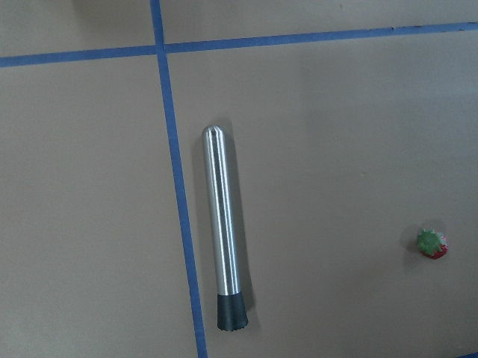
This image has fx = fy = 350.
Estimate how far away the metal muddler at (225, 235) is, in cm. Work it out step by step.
Real span ≈ 20.7 cm
Opposite edges: (217, 126), (233, 329)
Span in the image = √((233 - 217)² + (329 - 126)²) = 204 px
Depth = focal length · real span / span in the image = 350 · 20.7 / 204 = 35.5 cm
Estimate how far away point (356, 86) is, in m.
0.39
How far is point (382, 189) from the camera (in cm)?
39.9
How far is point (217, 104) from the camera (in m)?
0.37
